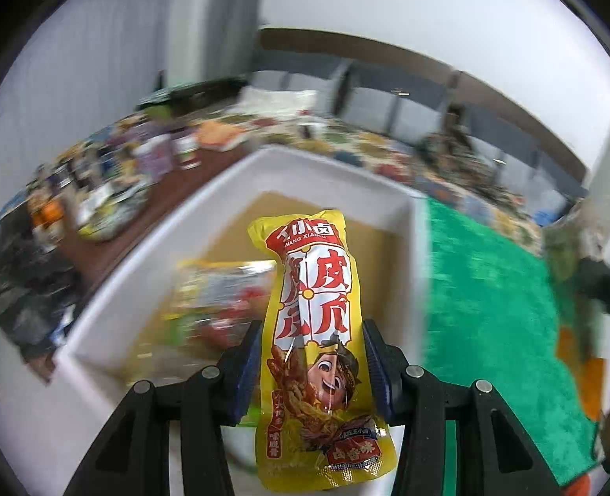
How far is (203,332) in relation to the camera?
0.250 metres

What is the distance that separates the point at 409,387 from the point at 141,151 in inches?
31.53

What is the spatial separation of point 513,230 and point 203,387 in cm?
122.2

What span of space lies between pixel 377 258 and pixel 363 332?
0.345m

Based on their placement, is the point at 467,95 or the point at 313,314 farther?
the point at 467,95

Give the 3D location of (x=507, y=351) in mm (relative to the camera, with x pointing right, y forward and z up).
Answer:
(383, 305, -188)

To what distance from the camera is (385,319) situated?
1.104 ft

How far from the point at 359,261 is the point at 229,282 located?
227mm

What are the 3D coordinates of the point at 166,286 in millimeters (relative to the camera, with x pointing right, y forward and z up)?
(-200, 305, -53)

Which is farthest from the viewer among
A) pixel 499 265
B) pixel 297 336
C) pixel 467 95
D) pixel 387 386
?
pixel 467 95

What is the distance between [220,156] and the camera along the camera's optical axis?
2.619ft

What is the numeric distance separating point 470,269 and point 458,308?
13.4 cm

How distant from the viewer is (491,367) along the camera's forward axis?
0.928ft

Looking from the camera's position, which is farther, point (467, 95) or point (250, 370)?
point (467, 95)

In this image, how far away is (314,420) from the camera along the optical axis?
0.252ft

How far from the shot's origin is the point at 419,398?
0.057m

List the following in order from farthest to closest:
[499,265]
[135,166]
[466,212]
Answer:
[466,212] → [135,166] → [499,265]

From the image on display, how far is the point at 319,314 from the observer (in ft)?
0.338

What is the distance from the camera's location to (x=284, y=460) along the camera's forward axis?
7.2 cm

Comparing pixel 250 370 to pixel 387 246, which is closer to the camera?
pixel 250 370

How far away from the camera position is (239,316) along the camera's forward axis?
26.5 centimetres

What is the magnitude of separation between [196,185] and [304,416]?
0.709 metres

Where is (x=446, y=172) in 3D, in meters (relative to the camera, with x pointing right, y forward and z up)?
(0.640, 0.932, 0.354)
